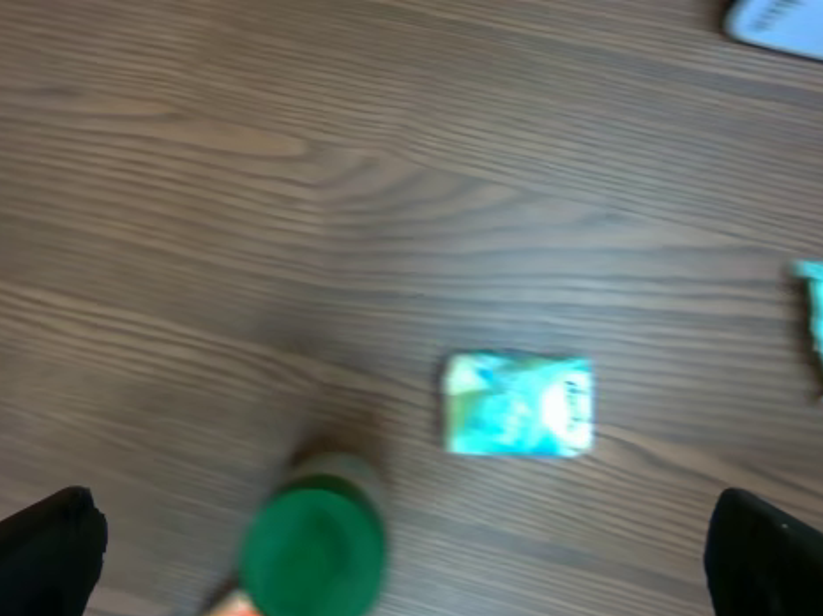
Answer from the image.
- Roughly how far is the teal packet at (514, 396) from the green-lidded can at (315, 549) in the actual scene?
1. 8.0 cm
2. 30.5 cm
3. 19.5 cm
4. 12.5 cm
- 4
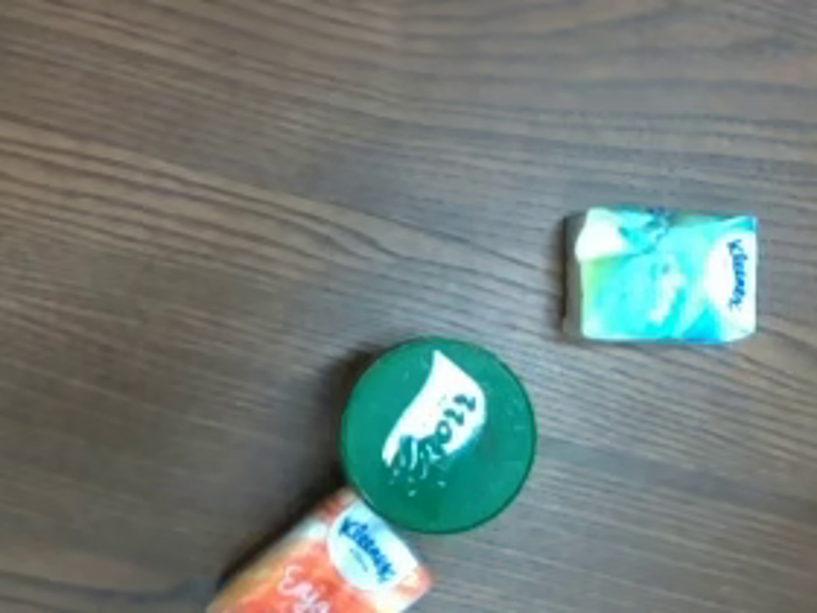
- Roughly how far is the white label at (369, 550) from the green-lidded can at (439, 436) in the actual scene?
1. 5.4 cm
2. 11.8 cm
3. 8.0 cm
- 3
